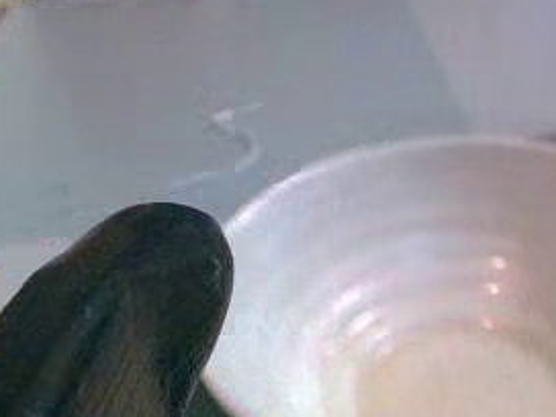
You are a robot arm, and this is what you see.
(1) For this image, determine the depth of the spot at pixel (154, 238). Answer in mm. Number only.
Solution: 88
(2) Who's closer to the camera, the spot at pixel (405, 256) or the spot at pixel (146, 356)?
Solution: spot at pixel (146, 356)
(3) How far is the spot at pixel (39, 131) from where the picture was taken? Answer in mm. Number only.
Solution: 502
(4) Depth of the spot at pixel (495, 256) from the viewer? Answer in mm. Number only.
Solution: 292
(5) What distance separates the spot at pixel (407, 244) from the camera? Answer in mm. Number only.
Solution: 298
